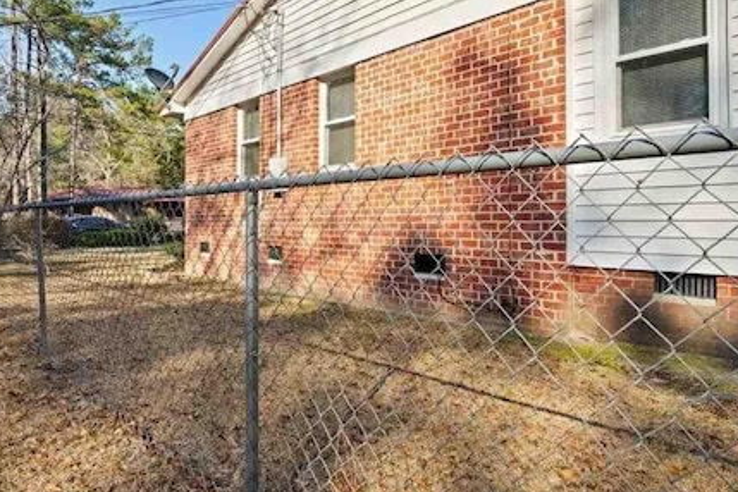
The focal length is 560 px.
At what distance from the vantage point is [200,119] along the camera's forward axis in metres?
9.76

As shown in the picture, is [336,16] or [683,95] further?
[336,16]

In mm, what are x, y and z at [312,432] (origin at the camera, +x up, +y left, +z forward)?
(-968, 308, 2991)

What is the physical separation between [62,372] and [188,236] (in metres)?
5.62

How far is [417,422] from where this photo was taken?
3.21 m

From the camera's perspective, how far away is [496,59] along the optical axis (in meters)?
5.17

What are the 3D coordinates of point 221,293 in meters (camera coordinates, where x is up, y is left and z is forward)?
(-0.58, 1.85, 6.84)

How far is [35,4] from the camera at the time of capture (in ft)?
53.8

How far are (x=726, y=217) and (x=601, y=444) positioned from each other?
205cm

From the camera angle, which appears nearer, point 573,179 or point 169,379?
point 169,379

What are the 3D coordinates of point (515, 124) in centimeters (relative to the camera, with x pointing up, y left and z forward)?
(108, -127, 506)

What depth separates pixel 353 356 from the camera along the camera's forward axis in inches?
173

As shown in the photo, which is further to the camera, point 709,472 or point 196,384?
point 196,384

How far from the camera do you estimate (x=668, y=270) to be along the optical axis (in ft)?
14.3

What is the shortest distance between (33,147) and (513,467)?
21.9 metres

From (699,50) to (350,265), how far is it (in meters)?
3.82

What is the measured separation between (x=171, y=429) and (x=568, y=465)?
2010 millimetres

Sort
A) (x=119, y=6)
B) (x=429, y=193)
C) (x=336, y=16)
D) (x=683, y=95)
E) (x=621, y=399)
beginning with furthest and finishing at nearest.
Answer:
1. (x=119, y=6)
2. (x=336, y=16)
3. (x=429, y=193)
4. (x=683, y=95)
5. (x=621, y=399)

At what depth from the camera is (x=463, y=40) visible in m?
5.43

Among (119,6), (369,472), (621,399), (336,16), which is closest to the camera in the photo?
(369,472)

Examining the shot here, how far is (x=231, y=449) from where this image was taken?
2.85m

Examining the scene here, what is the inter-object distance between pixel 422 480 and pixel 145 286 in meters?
4.20

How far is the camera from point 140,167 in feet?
82.2
